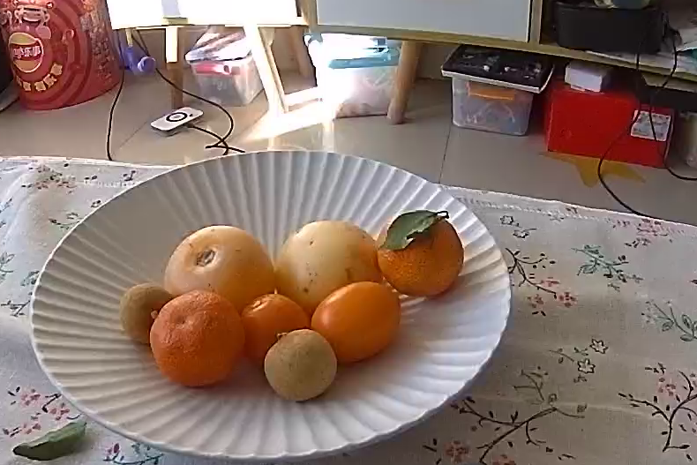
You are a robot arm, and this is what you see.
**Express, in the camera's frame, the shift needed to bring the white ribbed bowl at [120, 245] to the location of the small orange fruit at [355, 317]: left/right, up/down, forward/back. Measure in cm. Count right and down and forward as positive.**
(+10.8, +3.6, -6.8)

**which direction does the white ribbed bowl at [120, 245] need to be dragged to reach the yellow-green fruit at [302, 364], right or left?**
right

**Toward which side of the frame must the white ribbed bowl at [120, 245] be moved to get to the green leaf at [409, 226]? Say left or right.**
right

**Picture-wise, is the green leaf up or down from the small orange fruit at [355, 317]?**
up

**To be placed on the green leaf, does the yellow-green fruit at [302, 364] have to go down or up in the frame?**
up

